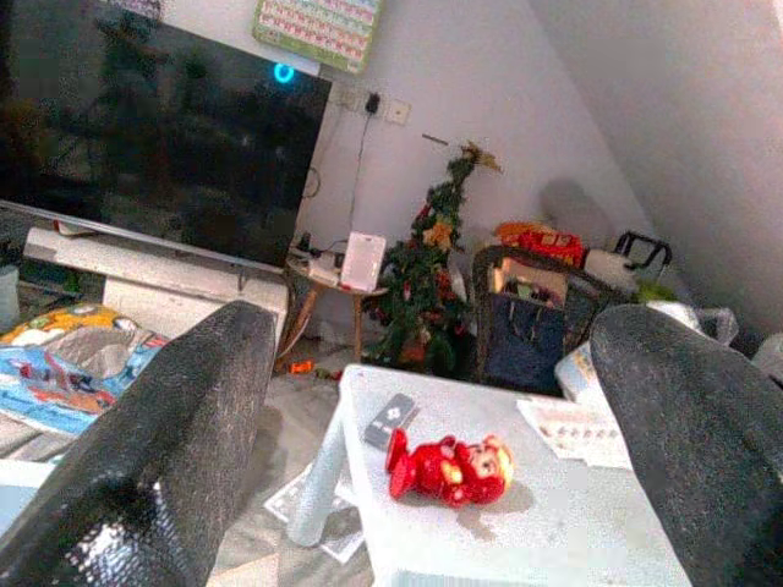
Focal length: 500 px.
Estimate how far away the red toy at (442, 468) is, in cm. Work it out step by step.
Real size ≈ 17.0 cm
Edges: (387, 464), (511, 474)
Apparent size = sqrt((511 - 387)^2 + (474 - 464)^2) = 124 px
Depth = focal length * real size / apparent size = 500 * 17.0 / 124 = 68.5 cm
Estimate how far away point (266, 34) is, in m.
1.565
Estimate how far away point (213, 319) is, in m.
0.086
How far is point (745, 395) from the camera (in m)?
0.066
